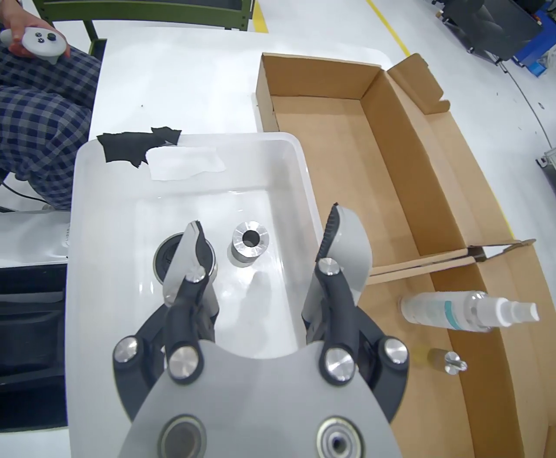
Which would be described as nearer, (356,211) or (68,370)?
(68,370)

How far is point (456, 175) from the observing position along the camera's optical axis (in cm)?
40.0

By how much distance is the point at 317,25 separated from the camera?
159.2 centimetres

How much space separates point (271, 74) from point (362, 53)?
0.306 meters

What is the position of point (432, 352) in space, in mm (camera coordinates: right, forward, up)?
(198, 232, -157)

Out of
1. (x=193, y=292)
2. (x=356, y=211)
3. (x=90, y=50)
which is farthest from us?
(x=90, y=50)

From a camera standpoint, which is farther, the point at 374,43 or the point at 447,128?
the point at 374,43

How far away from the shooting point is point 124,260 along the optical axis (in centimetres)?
23.5

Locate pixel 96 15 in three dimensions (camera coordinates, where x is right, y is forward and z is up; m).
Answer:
(-0.535, 0.574, 0.649)

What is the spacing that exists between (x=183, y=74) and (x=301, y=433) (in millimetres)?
444

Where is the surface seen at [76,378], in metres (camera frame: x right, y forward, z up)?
(-0.127, 0.126, -0.104)

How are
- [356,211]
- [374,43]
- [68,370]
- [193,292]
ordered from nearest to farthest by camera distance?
[193,292], [68,370], [356,211], [374,43]

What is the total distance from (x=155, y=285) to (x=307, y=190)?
196mm

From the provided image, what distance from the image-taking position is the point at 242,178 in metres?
0.263

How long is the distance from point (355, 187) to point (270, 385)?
1.035ft

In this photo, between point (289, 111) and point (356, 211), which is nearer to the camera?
point (356, 211)

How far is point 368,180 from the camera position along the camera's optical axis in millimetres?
330

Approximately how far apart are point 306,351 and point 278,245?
21.0 cm

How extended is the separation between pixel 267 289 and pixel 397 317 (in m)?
0.179

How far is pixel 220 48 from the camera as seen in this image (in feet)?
1.228

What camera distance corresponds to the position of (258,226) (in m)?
0.221

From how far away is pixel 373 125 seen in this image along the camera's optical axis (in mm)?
365

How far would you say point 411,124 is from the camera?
30.0 centimetres
